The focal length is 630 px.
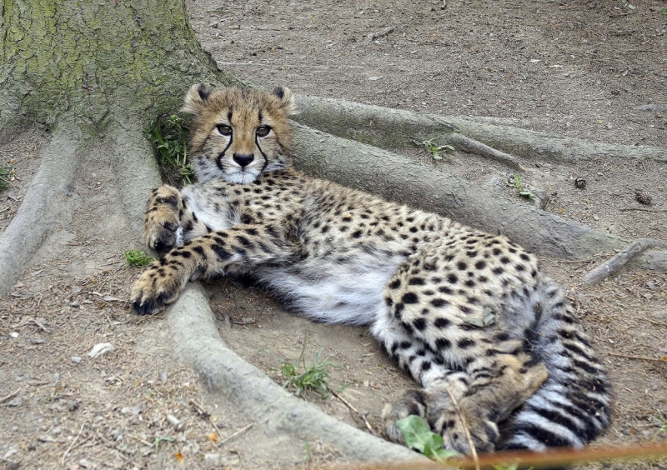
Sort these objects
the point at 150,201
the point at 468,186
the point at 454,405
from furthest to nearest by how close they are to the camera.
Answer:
the point at 468,186 → the point at 150,201 → the point at 454,405

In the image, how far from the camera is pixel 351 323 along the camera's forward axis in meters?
3.75

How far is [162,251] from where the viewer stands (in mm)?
3674

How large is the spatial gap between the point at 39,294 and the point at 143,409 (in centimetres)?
110

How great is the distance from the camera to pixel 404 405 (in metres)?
2.79

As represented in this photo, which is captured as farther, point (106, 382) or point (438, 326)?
point (438, 326)

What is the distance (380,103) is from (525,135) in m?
1.67

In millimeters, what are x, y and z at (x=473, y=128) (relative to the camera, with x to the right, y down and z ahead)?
(1184, -896, 5336)

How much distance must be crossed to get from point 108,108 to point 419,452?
2.90m

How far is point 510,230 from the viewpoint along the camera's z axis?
14.2 ft

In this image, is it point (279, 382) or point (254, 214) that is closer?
point (279, 382)

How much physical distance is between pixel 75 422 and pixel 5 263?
1.25 meters

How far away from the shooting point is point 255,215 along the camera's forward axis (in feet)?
13.1

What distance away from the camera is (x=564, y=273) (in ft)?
13.3

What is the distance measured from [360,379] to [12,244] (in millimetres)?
2008

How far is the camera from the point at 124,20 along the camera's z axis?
4.04 meters

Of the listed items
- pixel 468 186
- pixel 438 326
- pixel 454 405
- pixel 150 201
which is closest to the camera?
pixel 454 405

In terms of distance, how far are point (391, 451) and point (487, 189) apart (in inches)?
102

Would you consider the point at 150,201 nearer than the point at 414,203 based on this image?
Yes

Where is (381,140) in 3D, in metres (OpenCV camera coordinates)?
(0.40, -0.79, 5.27)

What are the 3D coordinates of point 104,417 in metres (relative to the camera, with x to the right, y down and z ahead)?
(-0.91, 0.73, 2.52)

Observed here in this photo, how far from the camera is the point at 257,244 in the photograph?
377cm

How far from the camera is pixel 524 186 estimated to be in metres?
4.85
